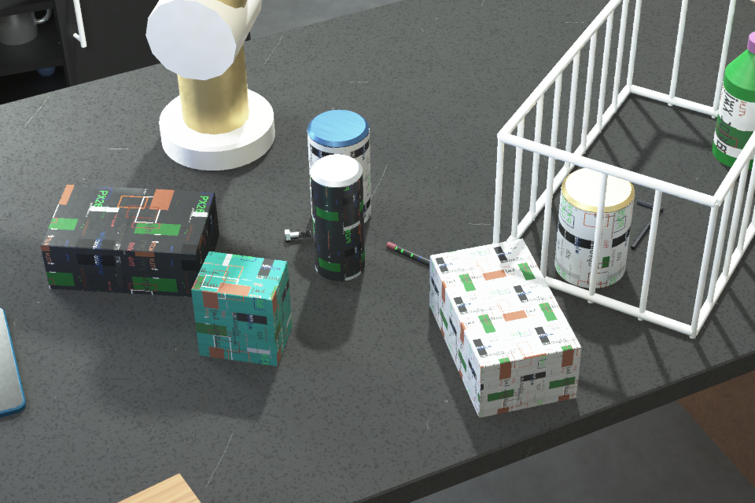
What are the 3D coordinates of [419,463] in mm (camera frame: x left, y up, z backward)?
(-39, -195, -1346)

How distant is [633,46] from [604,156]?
151 mm

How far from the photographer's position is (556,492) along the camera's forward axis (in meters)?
2.328

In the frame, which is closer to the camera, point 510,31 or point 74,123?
point 74,123

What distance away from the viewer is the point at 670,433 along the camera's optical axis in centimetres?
242.1

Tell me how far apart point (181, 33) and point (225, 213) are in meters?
0.204

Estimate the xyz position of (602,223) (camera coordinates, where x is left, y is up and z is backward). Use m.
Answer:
(-0.226, 0.028, -1.464)

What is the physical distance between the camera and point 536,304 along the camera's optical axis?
4.619 ft

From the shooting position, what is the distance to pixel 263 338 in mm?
1423

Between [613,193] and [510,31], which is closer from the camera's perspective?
[613,193]

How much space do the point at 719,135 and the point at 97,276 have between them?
2.358 ft

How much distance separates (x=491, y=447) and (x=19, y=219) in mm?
612

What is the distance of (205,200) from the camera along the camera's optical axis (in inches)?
61.08

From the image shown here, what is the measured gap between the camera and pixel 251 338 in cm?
142.6

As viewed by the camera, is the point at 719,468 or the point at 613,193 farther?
the point at 719,468

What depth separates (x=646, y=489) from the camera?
2330 millimetres

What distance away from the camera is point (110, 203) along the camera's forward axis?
5.084ft

